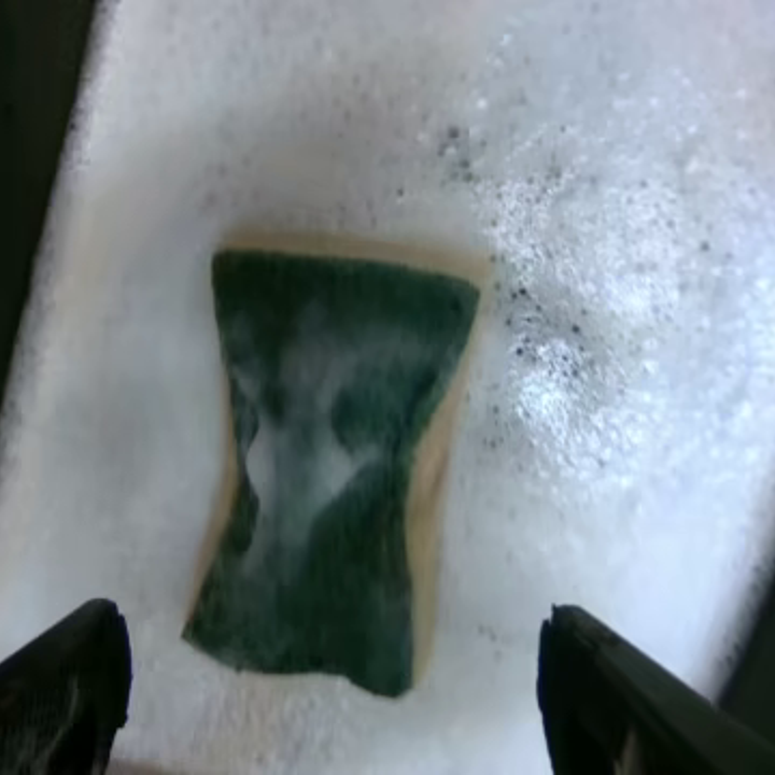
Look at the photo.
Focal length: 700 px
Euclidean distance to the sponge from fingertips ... 4.6 centimetres
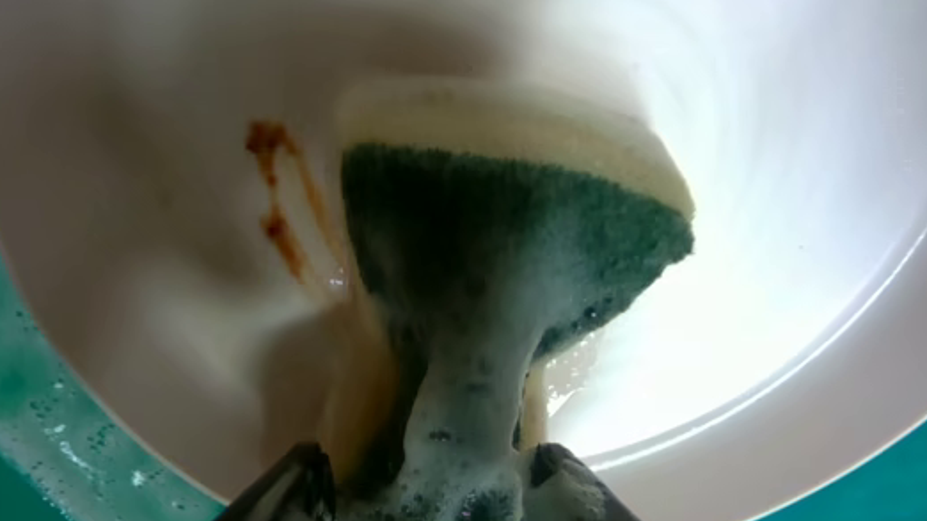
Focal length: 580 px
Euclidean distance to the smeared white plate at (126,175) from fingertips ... 7.4 centimetres
